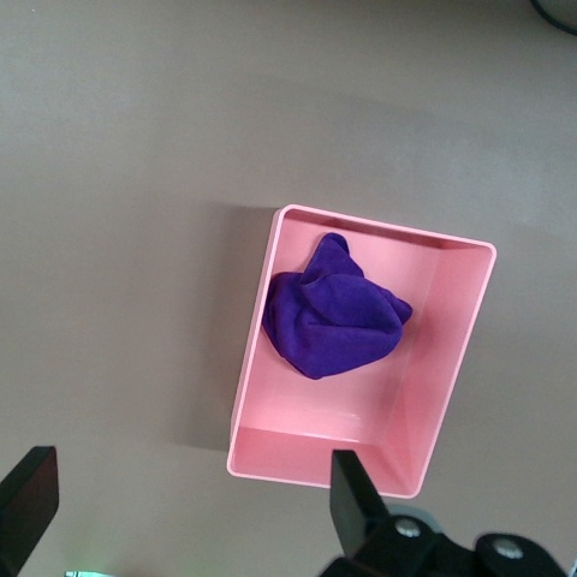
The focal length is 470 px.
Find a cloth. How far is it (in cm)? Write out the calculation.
Position in the image: (329, 321)
Endpoints: (289, 273), (374, 361)
Span in pixels = √((374 - 289)² + (361 - 273)²) = 122 px
Physical span ≈ 15.0 cm
Depth = focal length × physical span / span in pixels = 470 × 15.0 / 122 = 57.8 cm
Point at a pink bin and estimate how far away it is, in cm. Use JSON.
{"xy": [380, 409], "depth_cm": 64.4}
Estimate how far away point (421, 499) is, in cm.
68.3
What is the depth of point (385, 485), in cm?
57.7
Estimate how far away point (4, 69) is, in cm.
52.5
